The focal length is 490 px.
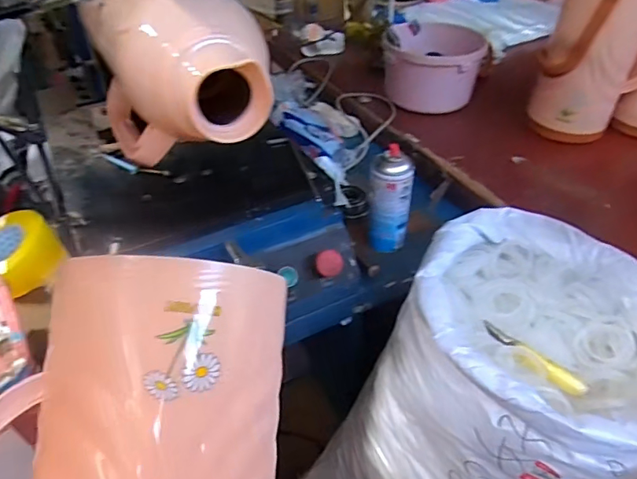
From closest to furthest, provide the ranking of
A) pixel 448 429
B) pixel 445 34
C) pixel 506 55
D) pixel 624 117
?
pixel 448 429
pixel 624 117
pixel 445 34
pixel 506 55

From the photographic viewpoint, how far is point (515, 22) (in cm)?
115.5

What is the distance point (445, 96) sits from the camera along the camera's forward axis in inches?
35.73

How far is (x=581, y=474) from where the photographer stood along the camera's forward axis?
0.51 metres

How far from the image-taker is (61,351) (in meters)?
0.29

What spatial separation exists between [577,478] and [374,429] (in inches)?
11.25

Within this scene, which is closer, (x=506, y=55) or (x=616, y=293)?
(x=616, y=293)

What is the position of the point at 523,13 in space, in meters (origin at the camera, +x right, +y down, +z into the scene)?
(0.494, -0.543, 1.193)

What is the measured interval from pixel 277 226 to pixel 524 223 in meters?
0.35

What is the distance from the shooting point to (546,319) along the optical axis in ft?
2.06

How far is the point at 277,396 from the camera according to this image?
0.34 m

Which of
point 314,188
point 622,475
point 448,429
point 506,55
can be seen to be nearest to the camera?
point 622,475

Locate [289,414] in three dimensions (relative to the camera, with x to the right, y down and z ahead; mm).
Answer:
(-64, 382, 1057)

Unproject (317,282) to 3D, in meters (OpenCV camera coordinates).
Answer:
(-0.002, 0.059, 0.658)

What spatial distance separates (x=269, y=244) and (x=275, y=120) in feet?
0.98

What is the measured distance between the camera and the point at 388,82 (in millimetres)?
959

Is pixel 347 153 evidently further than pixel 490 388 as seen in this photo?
Yes

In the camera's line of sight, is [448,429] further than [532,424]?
Yes

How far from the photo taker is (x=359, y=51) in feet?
3.80

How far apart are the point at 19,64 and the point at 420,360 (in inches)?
45.58

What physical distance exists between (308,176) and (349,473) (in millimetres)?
484

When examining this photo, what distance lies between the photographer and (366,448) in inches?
29.37

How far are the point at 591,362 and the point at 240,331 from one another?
497 mm
